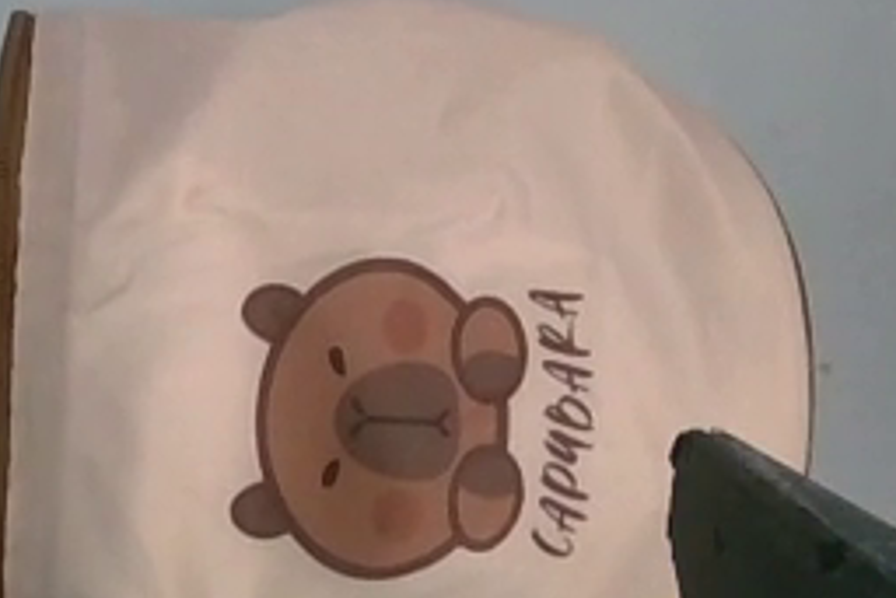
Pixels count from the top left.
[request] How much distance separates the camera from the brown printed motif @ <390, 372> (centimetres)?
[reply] 26.8
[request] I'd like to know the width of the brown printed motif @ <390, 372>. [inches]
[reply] 2.0
